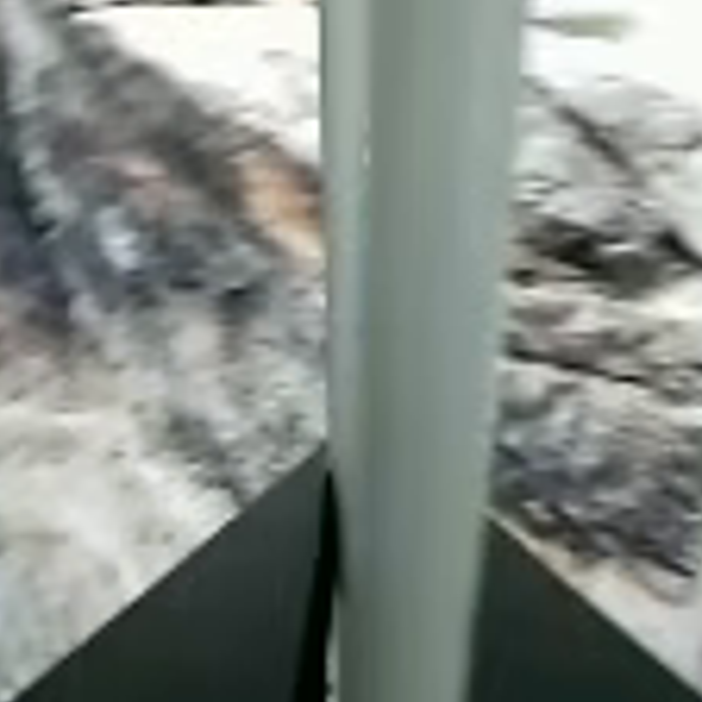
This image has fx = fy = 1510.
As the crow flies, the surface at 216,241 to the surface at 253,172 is 2.0 centimetres.
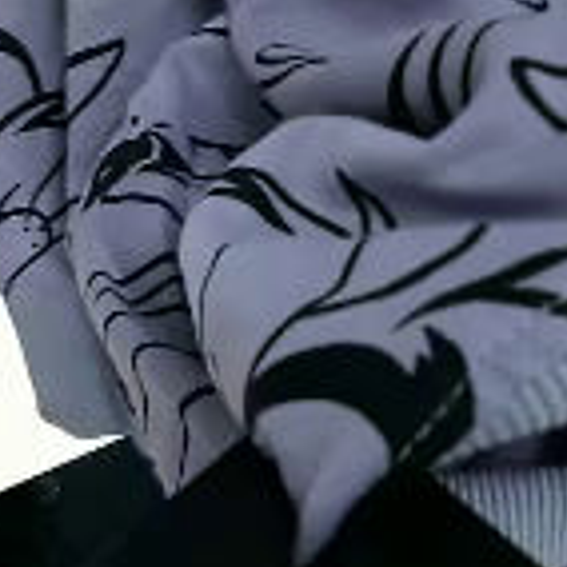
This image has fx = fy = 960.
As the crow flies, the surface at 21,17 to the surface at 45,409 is 12.0 centimetres.
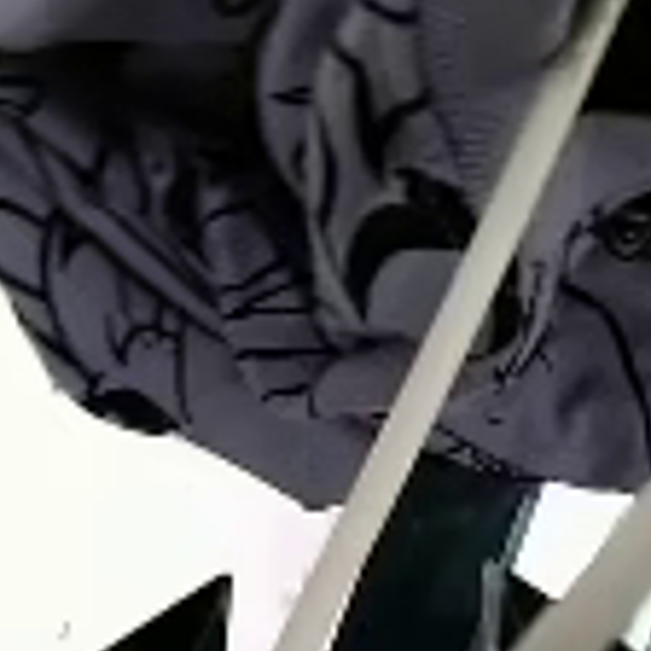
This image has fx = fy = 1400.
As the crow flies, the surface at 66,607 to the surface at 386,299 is 11.9 centimetres.
